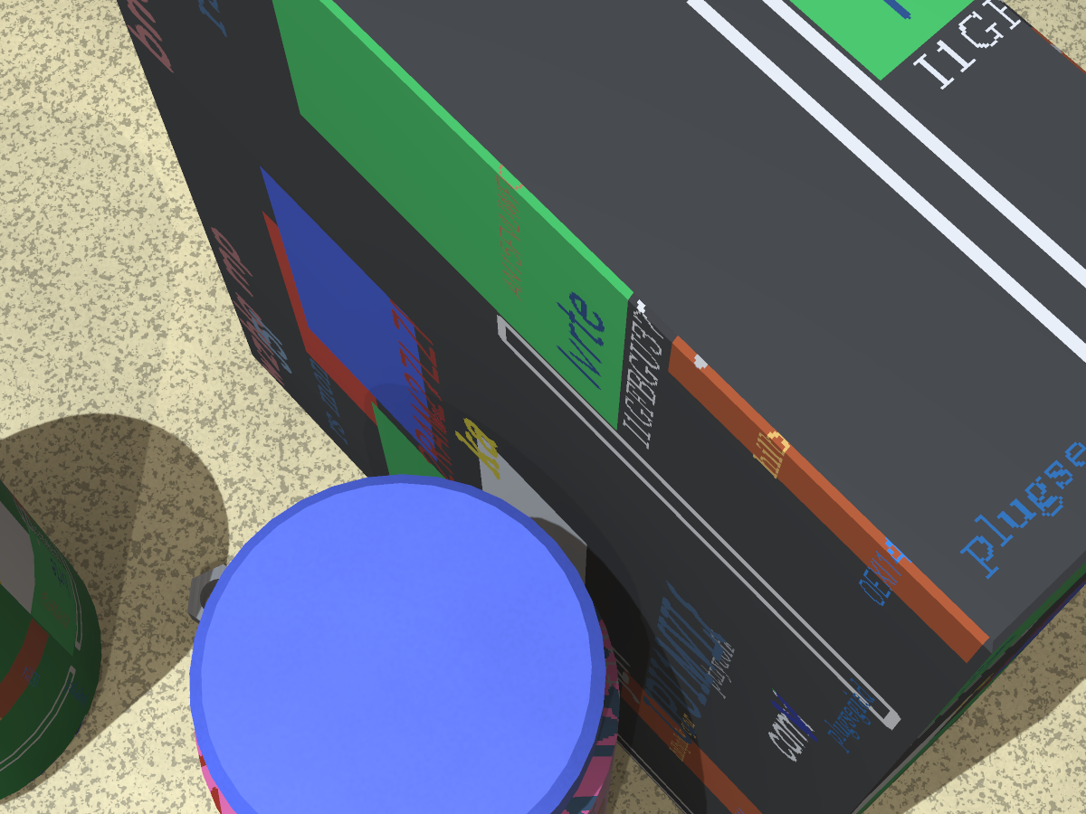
Question: Distance of the spot at (263, 443) from the lens?
Answer: Roughly 0.44 meters from the viewpoint.

Question: Which of the spot at (614, 65) and the spot at (634, 663) is the camera farther from?
Answer: The spot at (634, 663), it's more distant.

Question: The spot at (1044, 278) is how far from the camera?
Answer: I'd say 0.21 meters.

Question: please estimate depth for the spot at (276, 223)
Answer: Maybe 0.33 meters.

